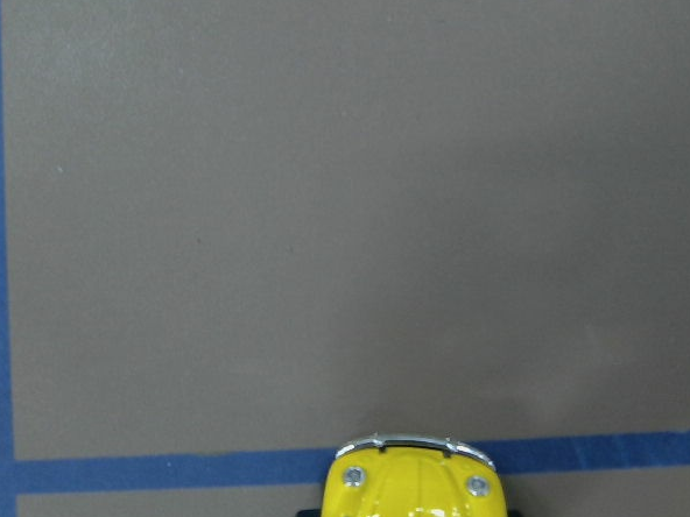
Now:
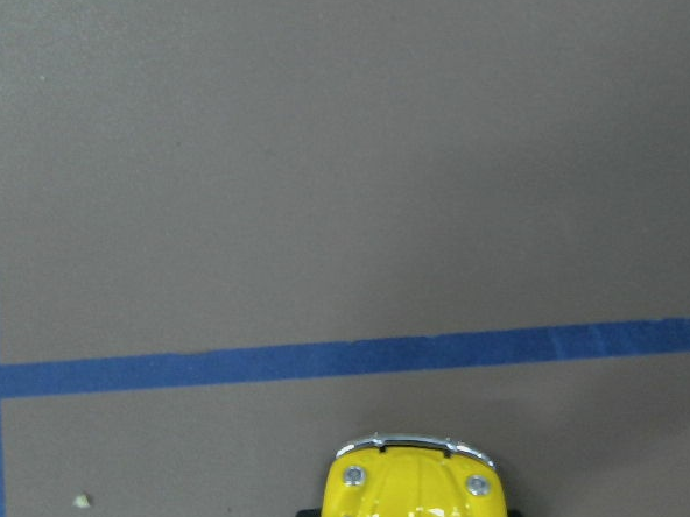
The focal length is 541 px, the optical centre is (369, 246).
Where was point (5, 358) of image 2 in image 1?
[21, 450]
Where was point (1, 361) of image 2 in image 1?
[17, 455]
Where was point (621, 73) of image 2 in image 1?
[653, 178]
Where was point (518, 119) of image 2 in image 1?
[545, 223]
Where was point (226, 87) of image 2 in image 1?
[248, 183]
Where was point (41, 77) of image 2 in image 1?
[59, 167]
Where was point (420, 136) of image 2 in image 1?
[445, 238]
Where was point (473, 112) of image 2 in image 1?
[500, 214]
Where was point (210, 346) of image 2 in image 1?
[228, 447]
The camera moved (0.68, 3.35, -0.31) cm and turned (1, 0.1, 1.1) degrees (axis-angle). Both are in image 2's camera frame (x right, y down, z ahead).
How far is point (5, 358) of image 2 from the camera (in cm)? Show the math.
Same point in image 1: (21, 450)
Lens distortion: small
Corrected for the turn = (21, 450) rotated by (-1, -0.1, -1.1) degrees = (21, 468)
Parallax in y = 468 - 358 = 110 px
Pixels from centre = 468 - 246 = 222 px
Depth = (focal length * move down - pixels from centre * move ahead) / parallax = (541 * 3.35 - 222 * (-0.31)) / 110 = (1812.35 - (-68.82)) / 110 = 1881.17 / 110 = 17.1 cm
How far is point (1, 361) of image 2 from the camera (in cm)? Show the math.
Same point in image 1: (17, 455)
Lens distortion: small
Corrected for the turn = (17, 455) rotated by (-1, -0.1, -1.1) degrees = (17, 473)
Parallax in y = 473 - 361 = 112 px
Pixels from centre = 473 - 246 = 227 px
Depth = (focal length * move down - pixels from centre * move ahead) / parallax = (541 * 3.35 - 227 * (-0.31)) / 112 = (1812.35 - (-70.37)) / 112 = 1882.72 / 112 = 16.8 cm
